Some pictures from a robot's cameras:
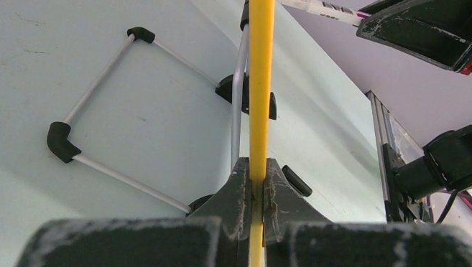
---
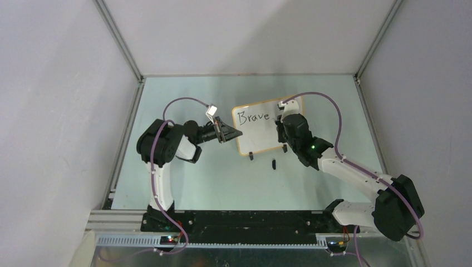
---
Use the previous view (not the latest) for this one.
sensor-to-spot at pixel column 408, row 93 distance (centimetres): 74
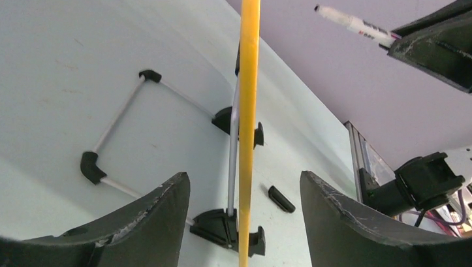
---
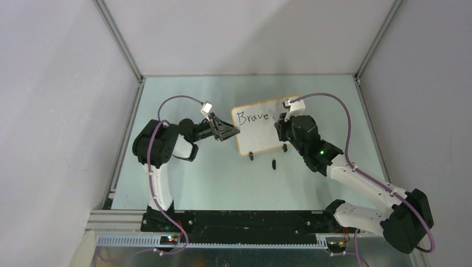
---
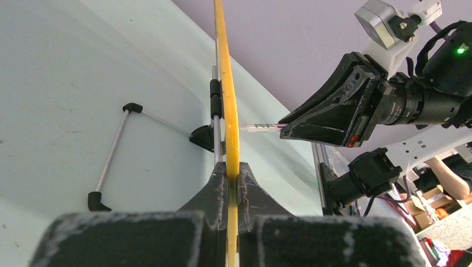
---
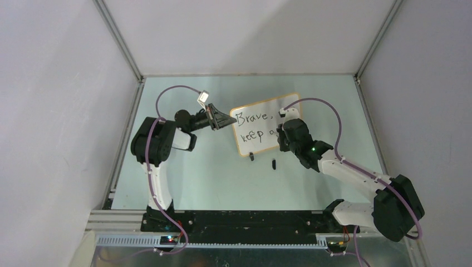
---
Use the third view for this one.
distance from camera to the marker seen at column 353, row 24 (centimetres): 21
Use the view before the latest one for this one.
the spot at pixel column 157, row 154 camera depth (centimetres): 32
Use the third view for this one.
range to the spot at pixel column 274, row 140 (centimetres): 45
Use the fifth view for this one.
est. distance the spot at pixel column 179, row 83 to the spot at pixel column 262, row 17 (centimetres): 37
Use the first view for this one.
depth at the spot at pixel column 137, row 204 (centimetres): 21
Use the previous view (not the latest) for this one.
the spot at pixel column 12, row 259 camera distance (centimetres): 17
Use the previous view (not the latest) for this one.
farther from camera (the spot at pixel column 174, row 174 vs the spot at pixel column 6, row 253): spot at pixel column 174, row 174
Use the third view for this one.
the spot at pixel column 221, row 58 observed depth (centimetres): 49
